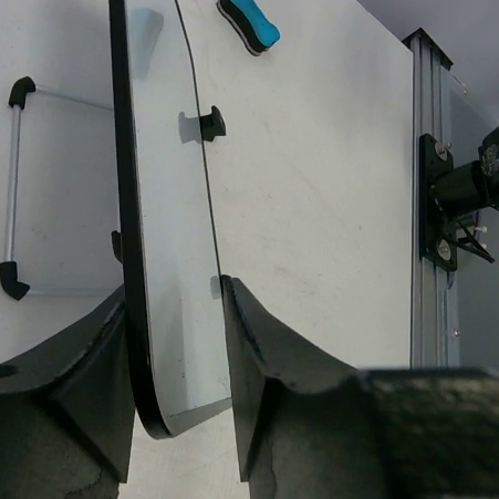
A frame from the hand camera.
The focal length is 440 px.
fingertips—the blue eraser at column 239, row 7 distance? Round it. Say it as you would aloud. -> Forty centimetres
